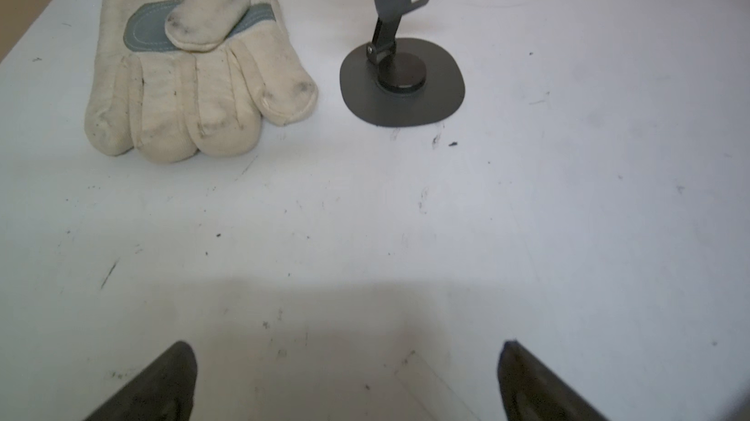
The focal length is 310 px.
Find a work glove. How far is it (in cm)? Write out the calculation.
Pixel: (195, 54)
Opposite edges: (92, 85), (284, 22)
Size in the image = √((284 − 92)² + (85 − 22)²) = 202 px
Real size ≈ 13.2 cm
Distance from the camera = focal length × real size ÷ size in the image = 310 × 13.2 ÷ 202 = 20.3 cm
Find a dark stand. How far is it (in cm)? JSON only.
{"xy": [402, 77], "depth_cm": 19.9}
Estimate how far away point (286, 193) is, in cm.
16.7
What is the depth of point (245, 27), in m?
0.22
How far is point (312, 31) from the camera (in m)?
0.24
